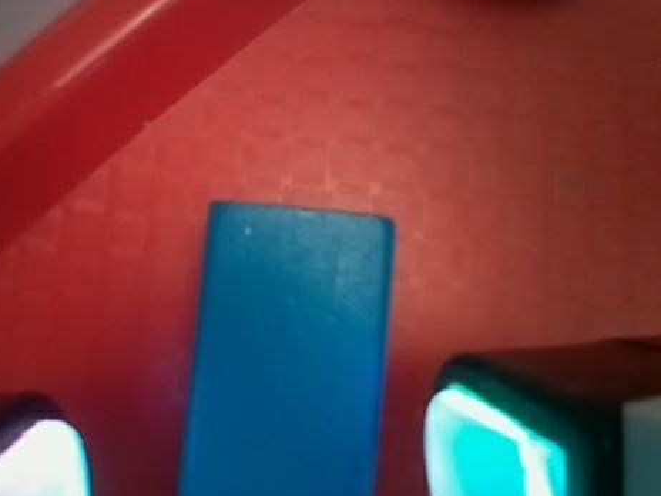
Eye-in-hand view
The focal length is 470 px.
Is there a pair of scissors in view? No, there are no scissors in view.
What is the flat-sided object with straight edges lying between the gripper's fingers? It is a blue rectangular block.
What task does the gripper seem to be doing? It seems to be moving in to pick up an object from a red surface.
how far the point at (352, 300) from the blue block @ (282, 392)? 18 millimeters
